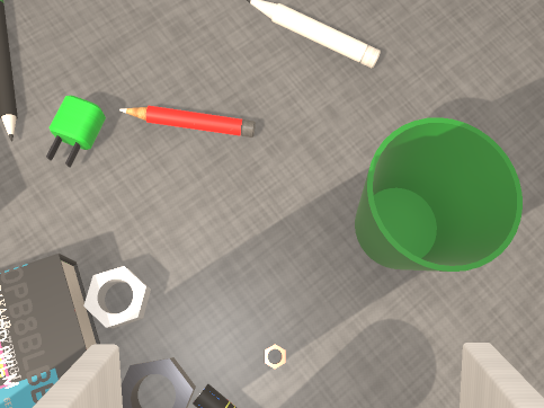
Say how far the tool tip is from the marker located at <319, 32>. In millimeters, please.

298

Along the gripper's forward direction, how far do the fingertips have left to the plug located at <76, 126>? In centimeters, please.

21.0

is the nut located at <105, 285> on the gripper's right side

no

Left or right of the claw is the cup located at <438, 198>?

right

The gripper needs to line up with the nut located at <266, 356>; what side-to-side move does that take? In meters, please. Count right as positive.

-0.014

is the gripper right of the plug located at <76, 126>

yes

